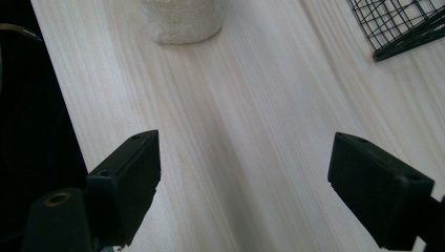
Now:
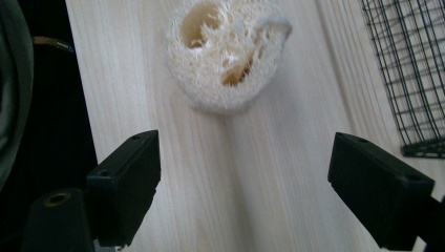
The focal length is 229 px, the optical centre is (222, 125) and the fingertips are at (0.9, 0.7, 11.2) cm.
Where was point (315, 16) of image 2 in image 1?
out of view
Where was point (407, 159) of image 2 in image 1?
[380, 64]
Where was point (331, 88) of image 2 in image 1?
[294, 9]
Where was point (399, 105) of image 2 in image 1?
[364, 14]
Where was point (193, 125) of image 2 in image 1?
[163, 61]
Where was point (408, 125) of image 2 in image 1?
[375, 29]
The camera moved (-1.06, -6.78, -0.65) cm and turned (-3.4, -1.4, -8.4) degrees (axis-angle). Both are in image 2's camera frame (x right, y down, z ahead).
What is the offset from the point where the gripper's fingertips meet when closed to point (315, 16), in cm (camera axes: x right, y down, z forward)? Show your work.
In image 1: out of view, so can't triangulate
Depth by eye ≈ 19.5 cm
Right of the camera = (x − centre x) × depth / focal length = (315 − 222) × 19.5 / 229 = 7.9 cm
Down from the camera = (y − centre y) × depth / focal length = (16 − 125) × 19.5 / 229 = -9.3 cm
From the fingertips = (right, down, depth) − fingertips = (7.9, -9.3, 19.5) − (0.9, 0.7, 11.2) = (7.0, -10.0, 8.3) cm
Between the fingers? no
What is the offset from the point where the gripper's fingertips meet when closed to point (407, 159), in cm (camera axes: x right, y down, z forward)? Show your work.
In image 1: (380, 64)
Lens distortion: small
With the camera's turn undone = (380, 64) rotated by (3.4, 1.4, 8.4) degrees = (399, 73)
Parallax in y = 73 − 159 = -86 px
Pixels from centre = 73 − 125 = -52 px
Depth = (focal length × move down − pixels from centre × move ahead) / parallax = (229 × (-6.78) − (-52) × (-0.65)) / (-86) = (-1552.62 − 33.8) / (-86) = -1586.42 / (-86) = 18.4 cm
Right of the camera ≈ 15.1 cm
Down from the camera ≈ 2.7 cm
From the fingertips = (right, down, depth) − fingertips = (15.1, 2.7, 18.4) − (0.9, 0.7, 11.2) = (14.2, 2.0, 7.2) cm
Between the fingers? no
